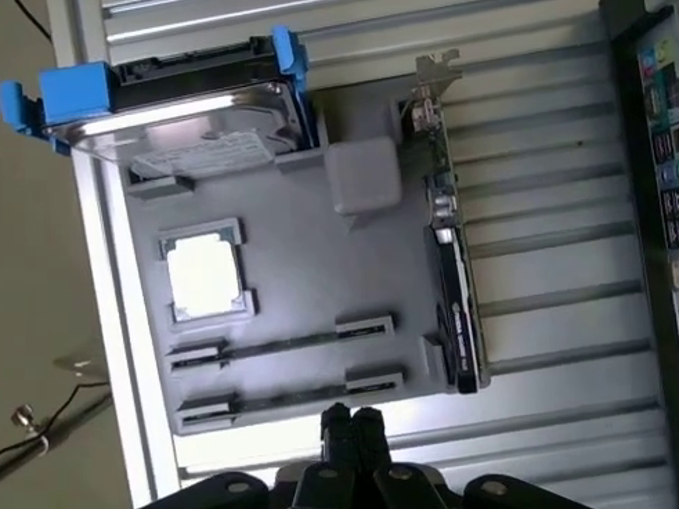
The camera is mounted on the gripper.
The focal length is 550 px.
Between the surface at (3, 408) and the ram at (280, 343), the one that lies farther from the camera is the surface at (3, 408).
